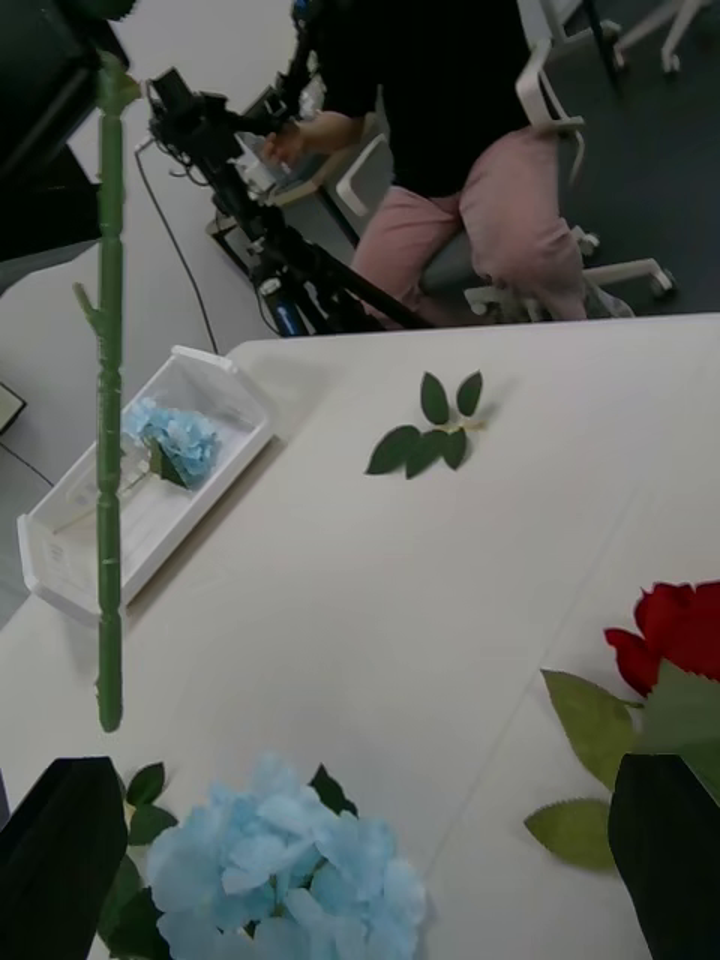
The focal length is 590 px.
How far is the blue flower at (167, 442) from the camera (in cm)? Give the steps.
Real size ≈ 10.1 cm
Endpoints: (153, 472), (184, 411)
Apparent size = sqrt((184 - 153)^2 + (472 - 411)^2) = 68 px
Depth = focal length * real size / apparent size = 590 * 10.1 / 68 = 87.6 cm
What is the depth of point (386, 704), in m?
0.437
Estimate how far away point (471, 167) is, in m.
1.336
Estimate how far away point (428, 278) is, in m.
1.504
